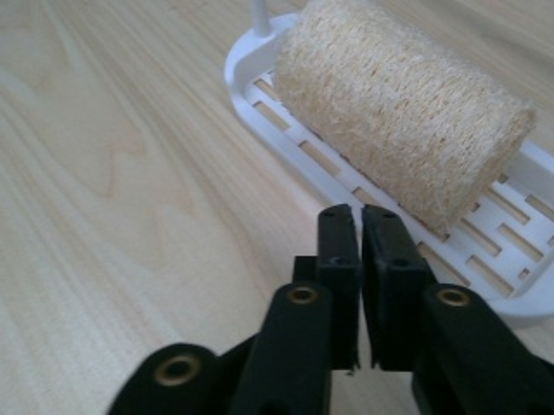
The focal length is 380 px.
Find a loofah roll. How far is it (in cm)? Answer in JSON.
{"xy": [414, 114], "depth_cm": 10.7}
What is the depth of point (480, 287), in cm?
12.7
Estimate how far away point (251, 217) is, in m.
0.14
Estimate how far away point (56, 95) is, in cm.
18.1
